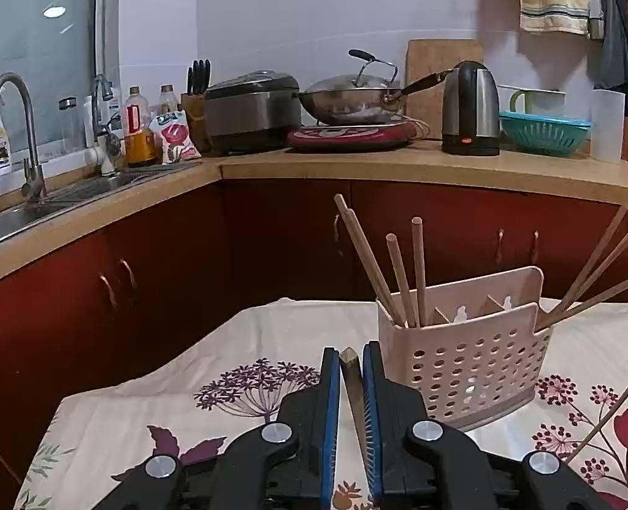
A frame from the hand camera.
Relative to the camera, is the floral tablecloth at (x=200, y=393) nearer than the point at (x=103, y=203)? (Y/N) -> Y
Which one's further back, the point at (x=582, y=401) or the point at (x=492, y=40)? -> point at (x=492, y=40)
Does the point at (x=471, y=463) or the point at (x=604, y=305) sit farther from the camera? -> point at (x=604, y=305)
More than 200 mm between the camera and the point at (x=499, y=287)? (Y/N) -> Y
